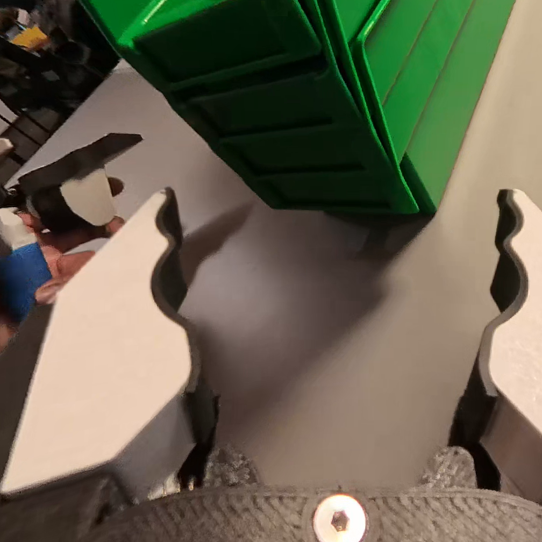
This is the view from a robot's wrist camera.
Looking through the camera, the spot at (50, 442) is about 7.1 cm away.
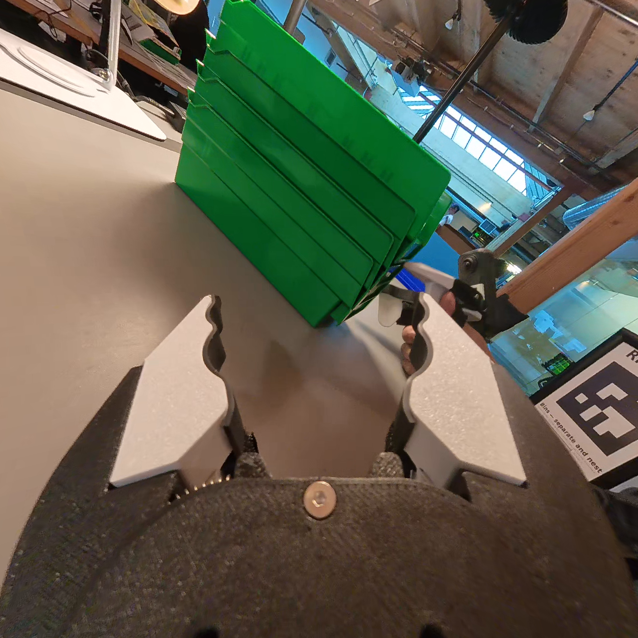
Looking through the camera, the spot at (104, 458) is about 6.1 cm away.
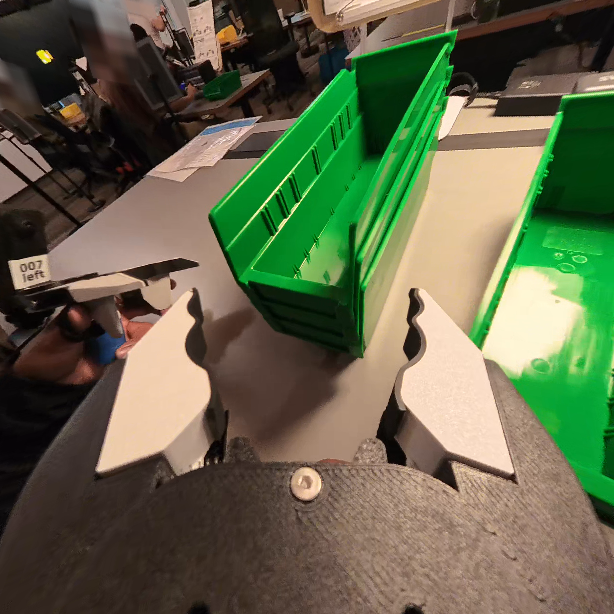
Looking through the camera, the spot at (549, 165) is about 25.6 cm away.
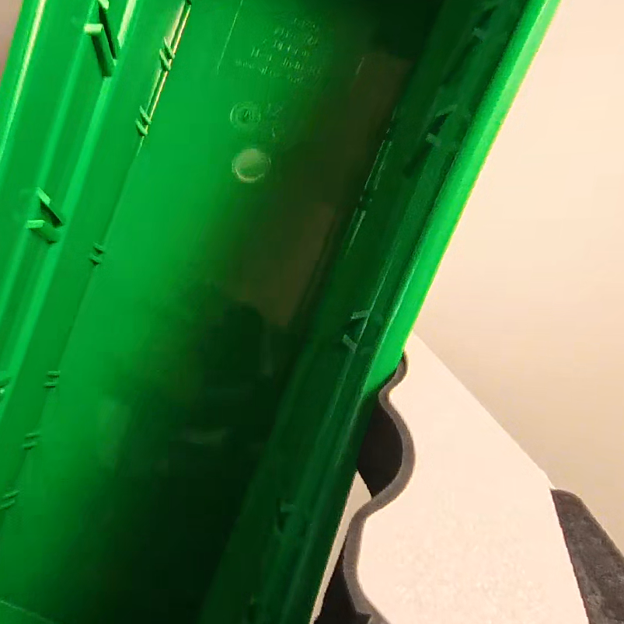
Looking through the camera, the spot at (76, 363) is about 20.1 cm away.
